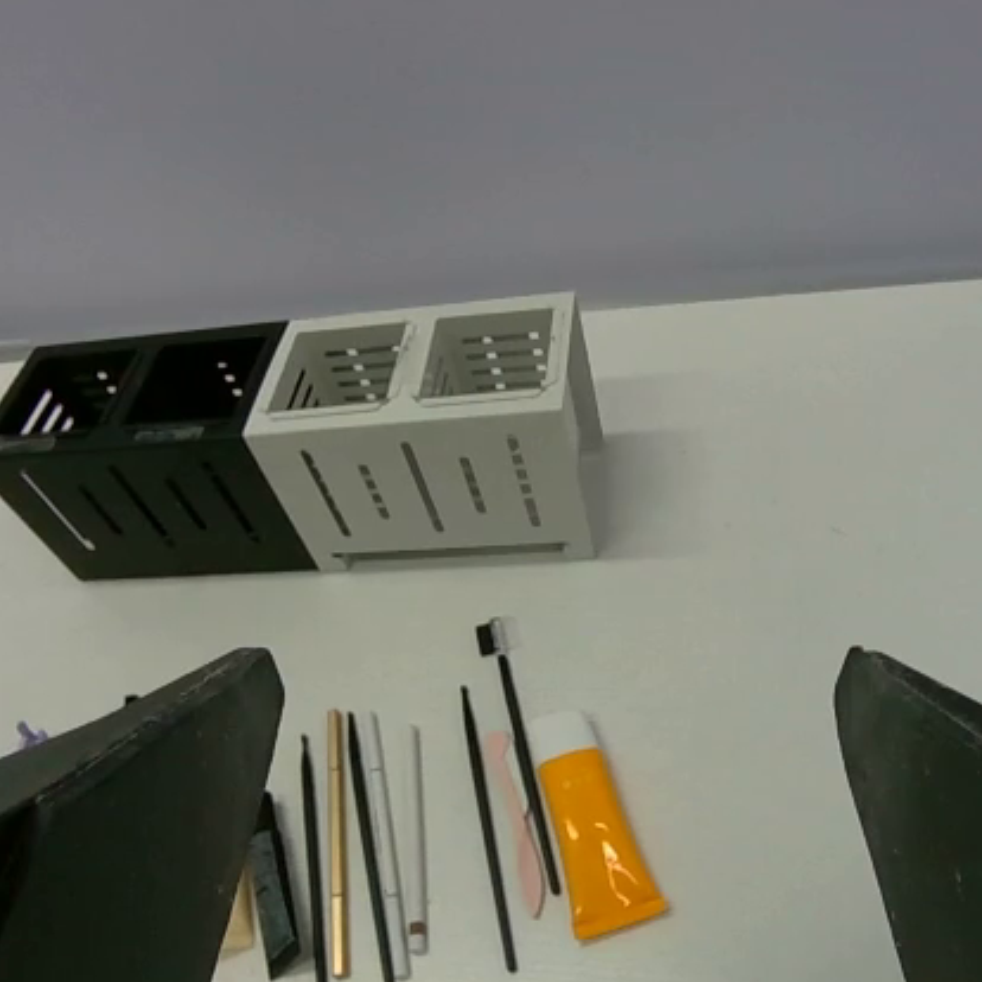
Question: Would you say the small black tube at <276, 885> is left or right of the gripper?
Answer: left

Question: Still short of the flat orange tube at <594, 852> after the jaws advance 7 centimetres straight ahead?
Answer: yes

Question: What depth does the camera see the small black tube at <276, 885> at in cm?
Answer: 47.6 centimetres

Question: what's the side-to-side gap from the fingers to the flat orange tube at <594, 852>
In cm, please.
Answer: right: 2.0 centimetres

